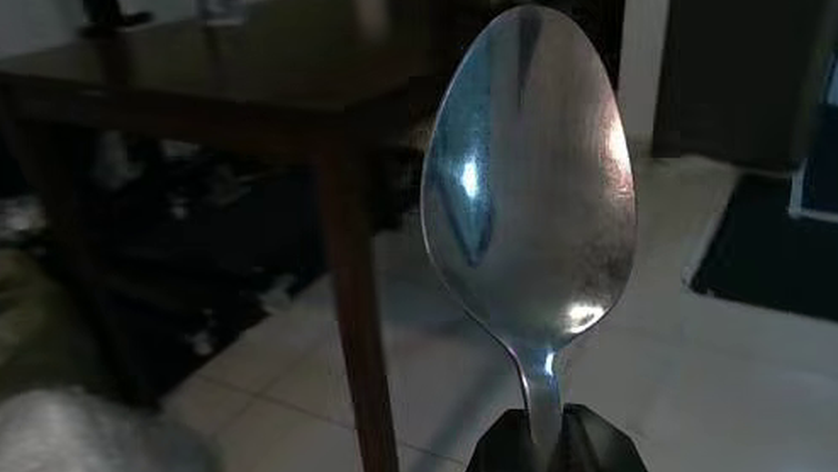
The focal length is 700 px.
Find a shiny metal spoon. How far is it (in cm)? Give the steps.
Location: (528, 196)
Edges: (429, 256), (635, 221)
Size in pixels = √((635 - 429)² + (256 - 221)²) = 209 px
Physical size ≈ 3.8 cm
Depth = focal length · physical size / size in pixels = 700 · 3.8 / 209 = 12.7 cm
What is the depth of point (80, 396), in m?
0.99
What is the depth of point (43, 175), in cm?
111.7
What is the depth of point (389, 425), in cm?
103.6
